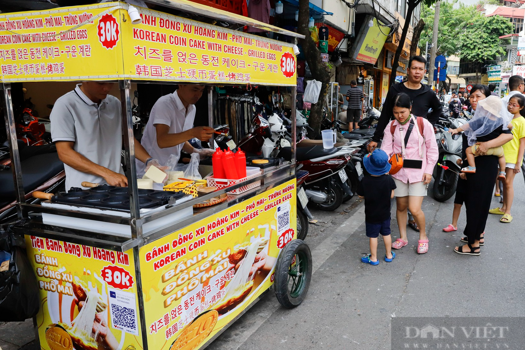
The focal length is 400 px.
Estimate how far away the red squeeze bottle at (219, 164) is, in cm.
269.9
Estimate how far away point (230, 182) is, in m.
2.658
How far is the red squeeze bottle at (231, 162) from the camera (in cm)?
267.6
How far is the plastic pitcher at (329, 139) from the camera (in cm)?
546.5
